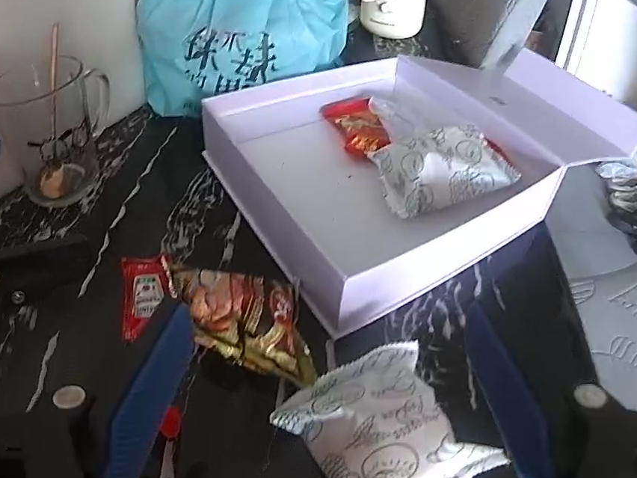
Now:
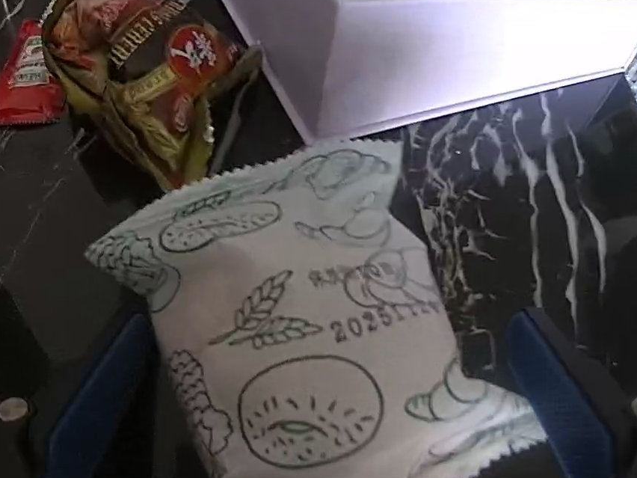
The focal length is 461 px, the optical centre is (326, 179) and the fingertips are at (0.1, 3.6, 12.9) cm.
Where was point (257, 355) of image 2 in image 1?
[366, 449]
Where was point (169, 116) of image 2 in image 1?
[287, 348]
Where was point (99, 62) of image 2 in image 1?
[230, 326]
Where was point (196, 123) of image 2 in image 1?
[297, 346]
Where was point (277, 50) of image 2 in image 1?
[306, 282]
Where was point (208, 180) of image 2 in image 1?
[322, 377]
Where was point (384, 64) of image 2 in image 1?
[372, 293]
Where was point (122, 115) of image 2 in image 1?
[261, 354]
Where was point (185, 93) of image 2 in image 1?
[289, 334]
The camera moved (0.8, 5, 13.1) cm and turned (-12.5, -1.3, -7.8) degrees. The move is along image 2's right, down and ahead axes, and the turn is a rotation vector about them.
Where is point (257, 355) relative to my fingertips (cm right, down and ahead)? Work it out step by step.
Same point in image 1: (366, 449)
Lens distortion: too large to triangulate
Estimated depth ≈ 8.4 cm
Right of the camera ≈ -1.3 cm
Down from the camera ≈ 3.4 cm
Offset = (right, down, depth) - fingertips = (-1.3, 3.4, 8.4) - (0.1, 3.6, 12.9) = (-1.4, -0.2, -4.5) cm
If I closed now, would that point be between the fingertips? maybe
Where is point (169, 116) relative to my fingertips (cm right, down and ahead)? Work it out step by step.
Same point in image 1: (287, 348)
Lens distortion: too large to triangulate
Estimated depth ≈ 12.4 cm
Right of the camera ≈ -4.5 cm
Down from the camera ≈ -1.8 cm
Offset = (right, down, depth) - fingertips = (-4.5, -1.8, 12.4) - (0.1, 3.6, 12.9) = (-4.6, -5.4, -0.5) cm
If I closed now, would that point be between the fingertips? no
